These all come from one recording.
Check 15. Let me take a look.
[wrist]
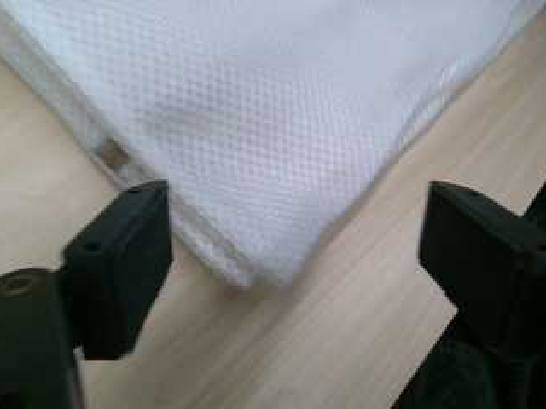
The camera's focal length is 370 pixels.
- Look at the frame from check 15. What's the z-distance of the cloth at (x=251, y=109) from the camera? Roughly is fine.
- Roughly 17 centimetres.
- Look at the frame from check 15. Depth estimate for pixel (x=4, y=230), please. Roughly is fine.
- Roughly 14 centimetres.
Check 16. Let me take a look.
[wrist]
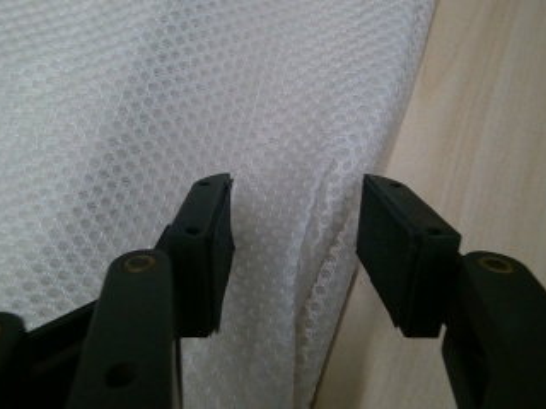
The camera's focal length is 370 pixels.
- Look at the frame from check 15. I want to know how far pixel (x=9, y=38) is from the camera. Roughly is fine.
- Roughly 16 centimetres.
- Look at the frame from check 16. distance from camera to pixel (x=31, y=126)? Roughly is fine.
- Roughly 12 centimetres.
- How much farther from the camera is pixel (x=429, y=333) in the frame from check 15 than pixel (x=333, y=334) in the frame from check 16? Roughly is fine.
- 6 centimetres.
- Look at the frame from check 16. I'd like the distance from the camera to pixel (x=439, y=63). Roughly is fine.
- Roughly 13 centimetres.
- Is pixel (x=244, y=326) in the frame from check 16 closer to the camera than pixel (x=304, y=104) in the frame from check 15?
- Yes.
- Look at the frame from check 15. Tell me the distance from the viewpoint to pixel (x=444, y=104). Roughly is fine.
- Roughly 21 centimetres.
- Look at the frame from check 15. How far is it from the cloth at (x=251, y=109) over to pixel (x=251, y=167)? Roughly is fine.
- Roughly 3 centimetres.
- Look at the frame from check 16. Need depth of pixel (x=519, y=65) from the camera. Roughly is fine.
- Roughly 13 centimetres.
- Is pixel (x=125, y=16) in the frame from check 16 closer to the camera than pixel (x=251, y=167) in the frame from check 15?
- Yes.
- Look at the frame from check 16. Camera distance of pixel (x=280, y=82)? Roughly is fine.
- Roughly 12 centimetres.
